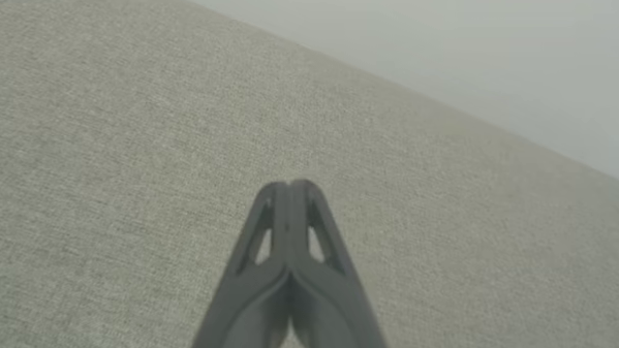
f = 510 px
Of the spot at (20,150) and the spot at (552,264), the one nearer the lens is the spot at (20,150).
The camera is separated from the spot at (489,219) by 342 millimeters.
The depth of the spot at (96,310) is 195 millimeters.
The camera sees the spot at (190,254) at a depth of 229 millimeters.
The depth at the spot at (34,319) is 184 millimeters.
Along the camera's viewing axis, the spot at (523,117) is 723 millimeters out.
